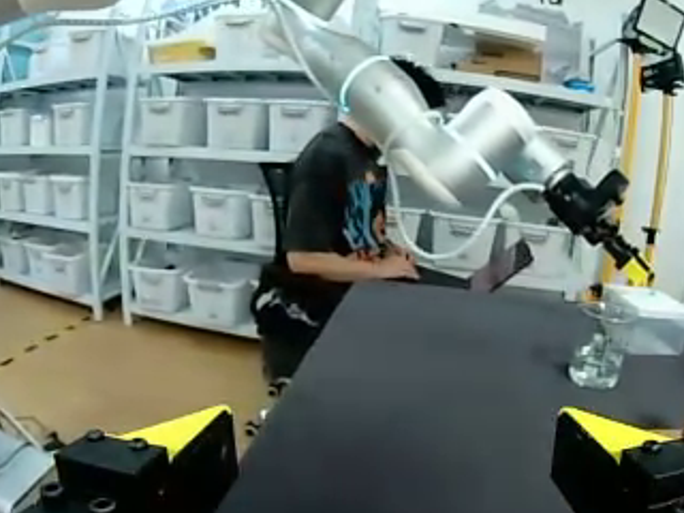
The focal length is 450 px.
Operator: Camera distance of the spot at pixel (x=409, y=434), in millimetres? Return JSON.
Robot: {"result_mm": 339}
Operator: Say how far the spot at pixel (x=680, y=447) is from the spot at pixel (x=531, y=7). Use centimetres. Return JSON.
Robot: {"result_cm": 261.1}
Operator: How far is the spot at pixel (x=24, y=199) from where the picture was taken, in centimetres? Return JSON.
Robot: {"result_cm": 234.8}
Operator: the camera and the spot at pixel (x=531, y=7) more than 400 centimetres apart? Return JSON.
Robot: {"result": false}
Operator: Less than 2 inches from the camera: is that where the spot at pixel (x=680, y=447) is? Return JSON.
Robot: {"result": false}
